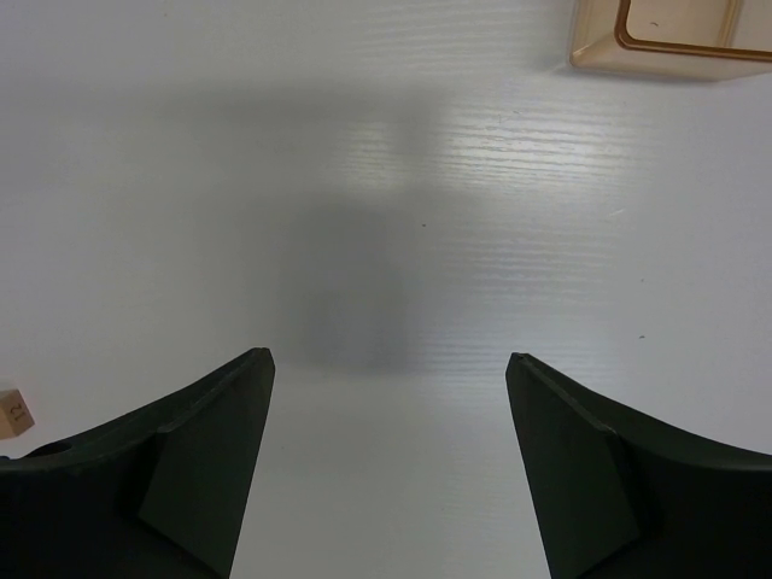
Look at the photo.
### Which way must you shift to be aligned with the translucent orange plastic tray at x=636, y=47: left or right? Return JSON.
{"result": "right"}

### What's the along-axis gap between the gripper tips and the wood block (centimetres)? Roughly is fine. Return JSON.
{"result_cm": 5}

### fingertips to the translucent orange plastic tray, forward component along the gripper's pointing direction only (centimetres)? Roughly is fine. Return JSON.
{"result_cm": 8}

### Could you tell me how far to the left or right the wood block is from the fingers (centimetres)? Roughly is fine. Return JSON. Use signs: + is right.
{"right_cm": -22}

